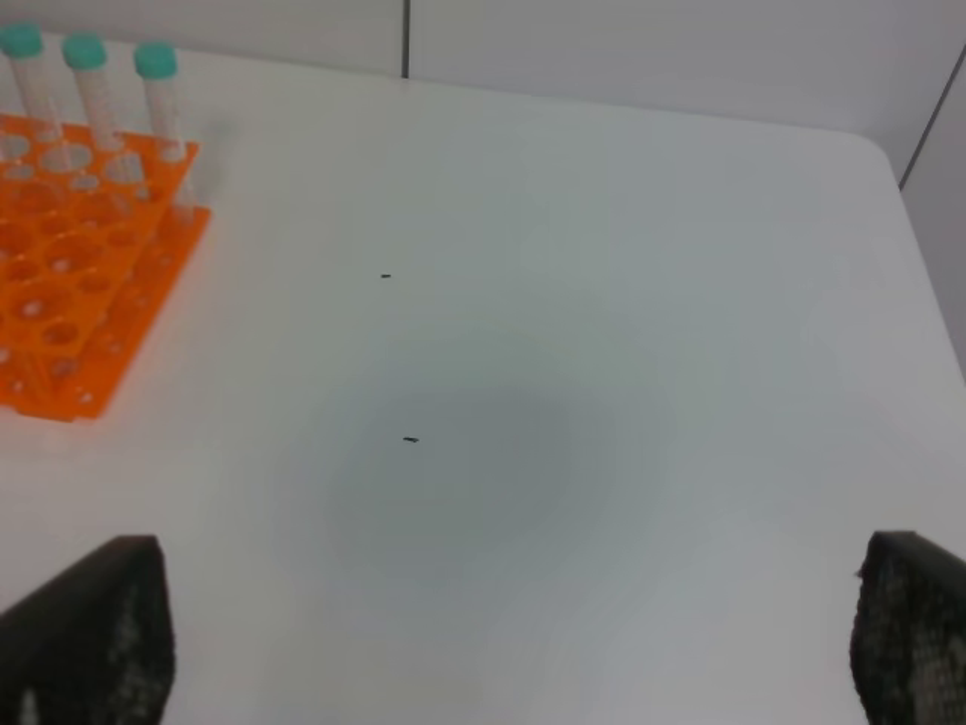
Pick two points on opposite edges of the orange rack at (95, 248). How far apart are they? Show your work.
True size ≈ 14.1 cm
Opposite edges: (104, 154), (104, 408)
Apparent size = 408 − 154 = 254 px
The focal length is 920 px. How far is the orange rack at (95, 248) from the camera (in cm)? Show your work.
Distance from the camera = focal length × true size / apparent size = 920 × 14.1 / 254 = 51.1 cm
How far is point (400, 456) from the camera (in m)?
0.47
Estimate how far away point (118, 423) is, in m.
0.46
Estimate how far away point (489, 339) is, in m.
0.53
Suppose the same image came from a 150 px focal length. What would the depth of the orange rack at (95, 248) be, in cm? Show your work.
Distance from the camera = focal length × true size / apparent size = 150 × 14.1 / 254 = 8.3 cm
